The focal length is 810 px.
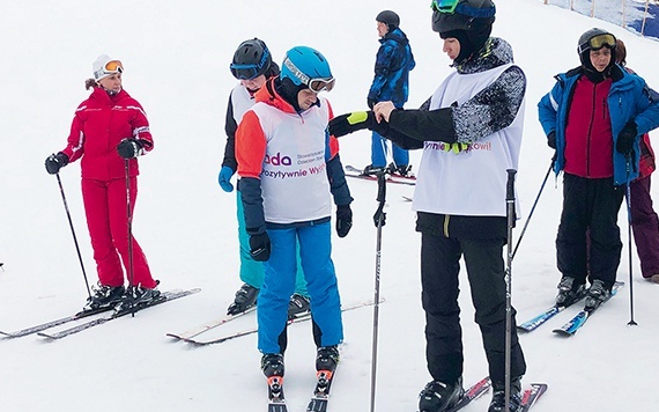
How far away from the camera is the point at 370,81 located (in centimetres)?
1472

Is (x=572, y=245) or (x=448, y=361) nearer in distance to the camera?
(x=448, y=361)

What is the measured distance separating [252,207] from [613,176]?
265cm

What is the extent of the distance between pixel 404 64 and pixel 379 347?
17.9ft

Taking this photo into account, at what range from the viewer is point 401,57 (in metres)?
9.63

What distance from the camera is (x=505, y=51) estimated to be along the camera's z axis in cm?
351

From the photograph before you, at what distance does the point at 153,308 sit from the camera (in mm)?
5877

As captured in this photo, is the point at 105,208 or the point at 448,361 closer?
the point at 448,361

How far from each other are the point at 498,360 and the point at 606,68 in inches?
97.2

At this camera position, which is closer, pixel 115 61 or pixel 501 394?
pixel 501 394

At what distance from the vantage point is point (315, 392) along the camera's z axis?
164 inches

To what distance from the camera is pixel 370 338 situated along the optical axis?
5.02m

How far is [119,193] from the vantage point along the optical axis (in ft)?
18.9

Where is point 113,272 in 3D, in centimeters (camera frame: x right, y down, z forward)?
(-158, 49, 597)

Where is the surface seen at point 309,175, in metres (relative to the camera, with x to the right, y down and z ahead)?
(-0.10, -0.16, 4.21)

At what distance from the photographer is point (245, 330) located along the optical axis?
5.25m

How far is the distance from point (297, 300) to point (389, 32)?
16.4 ft

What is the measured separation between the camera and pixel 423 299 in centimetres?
387

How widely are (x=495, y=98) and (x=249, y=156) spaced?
1.29 metres

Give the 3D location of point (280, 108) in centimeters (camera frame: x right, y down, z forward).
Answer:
(-25, -50, 413)

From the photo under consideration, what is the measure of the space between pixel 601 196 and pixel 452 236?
7.46 feet
